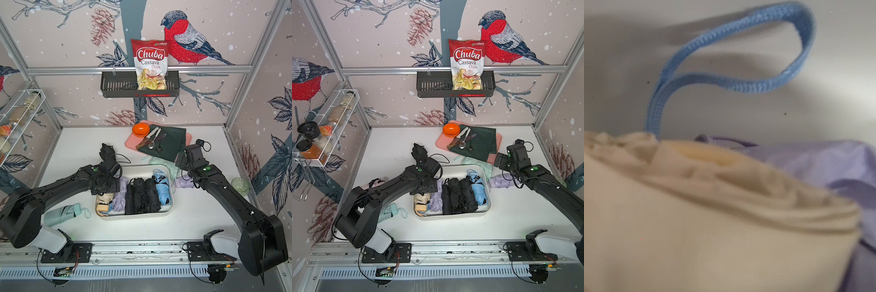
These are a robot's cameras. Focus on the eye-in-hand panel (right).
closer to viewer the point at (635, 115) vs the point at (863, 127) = point at (635, 115)
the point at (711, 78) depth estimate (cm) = 14
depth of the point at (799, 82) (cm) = 15
